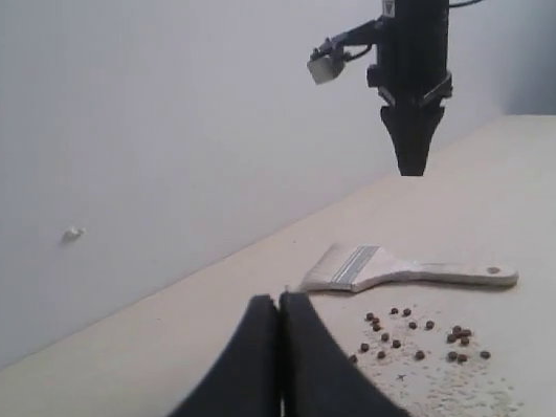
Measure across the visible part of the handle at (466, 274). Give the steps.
Physical span ≈ 10.7 cm
Edge pixels: (412, 271), (517, 277)
Span in pixels = √((517 − 412)² + (277 − 271)²) = 105 px
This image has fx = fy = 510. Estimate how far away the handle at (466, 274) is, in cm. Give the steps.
Distance = focal length × physical span / span in pixels = 510 × 10.7 / 105 = 52.0 cm
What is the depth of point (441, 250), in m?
0.629
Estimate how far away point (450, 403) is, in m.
0.402
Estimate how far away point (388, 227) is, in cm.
73.1
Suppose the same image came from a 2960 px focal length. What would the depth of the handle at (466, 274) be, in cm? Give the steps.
Distance = focal length × physical span / span in pixels = 2960 × 10.7 / 105 = 301.6 cm
